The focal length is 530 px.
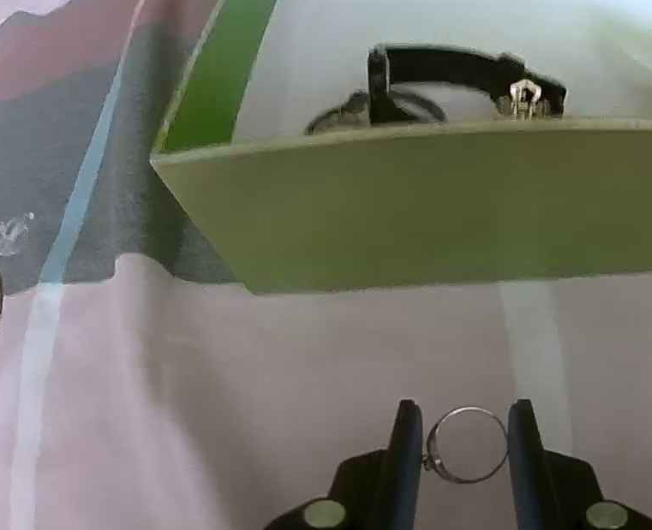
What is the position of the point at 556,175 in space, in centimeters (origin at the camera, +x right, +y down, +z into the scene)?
(5.1, -2.1, 11.0)

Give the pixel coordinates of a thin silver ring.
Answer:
(471,443)

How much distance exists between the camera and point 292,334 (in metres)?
0.166

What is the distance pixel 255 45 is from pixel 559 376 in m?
0.152

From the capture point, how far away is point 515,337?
0.147 metres

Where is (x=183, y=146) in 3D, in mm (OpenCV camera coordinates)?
(-38, -30, 132)

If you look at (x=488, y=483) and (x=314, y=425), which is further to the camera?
(x=314, y=425)

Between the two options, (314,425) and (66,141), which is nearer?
(314,425)

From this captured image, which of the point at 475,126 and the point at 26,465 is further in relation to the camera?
the point at 26,465

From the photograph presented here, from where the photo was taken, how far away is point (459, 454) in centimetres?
13.5

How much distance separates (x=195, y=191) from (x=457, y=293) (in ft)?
0.275

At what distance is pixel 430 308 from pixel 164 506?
0.104 metres

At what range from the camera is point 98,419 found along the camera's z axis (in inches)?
6.63

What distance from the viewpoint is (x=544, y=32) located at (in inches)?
8.27

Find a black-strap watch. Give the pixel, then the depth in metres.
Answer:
(453, 74), 0.194 metres

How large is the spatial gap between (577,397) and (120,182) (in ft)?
0.611

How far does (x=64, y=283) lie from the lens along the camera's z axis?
202 millimetres

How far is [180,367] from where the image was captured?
6.28 inches

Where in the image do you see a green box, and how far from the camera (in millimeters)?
(548, 204), 120 millimeters

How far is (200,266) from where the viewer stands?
0.187 m
